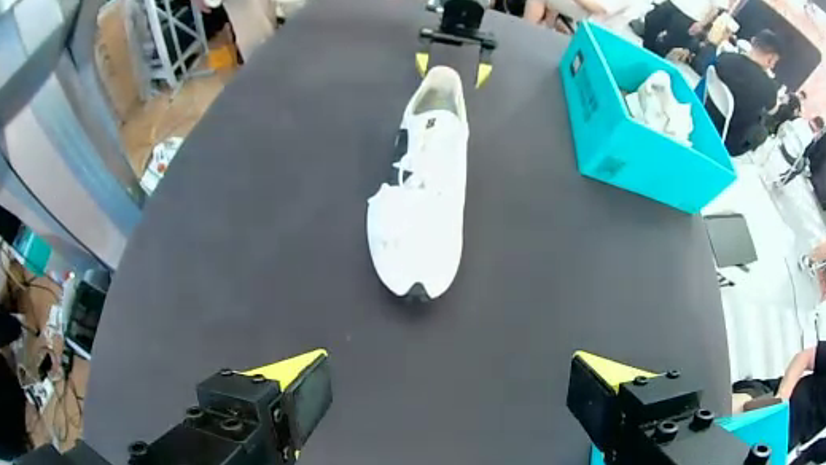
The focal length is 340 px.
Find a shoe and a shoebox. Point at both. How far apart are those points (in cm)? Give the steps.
Shoe: at (416, 211), depth: about 33.5 cm
Shoebox: at (621, 153), depth: about 46.8 cm
Difference in the image plane: about 32.0 cm
Depth difference = 46.8 - 33.5 = 13.3 cm
Total distance = sqrt(difference in the image plane^2 + depth difference^2) = sqrt(32.0^2 + 13.3^2) = 34.7 cm
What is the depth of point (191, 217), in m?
0.342
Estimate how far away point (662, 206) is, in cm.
54.9
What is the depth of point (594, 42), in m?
0.527
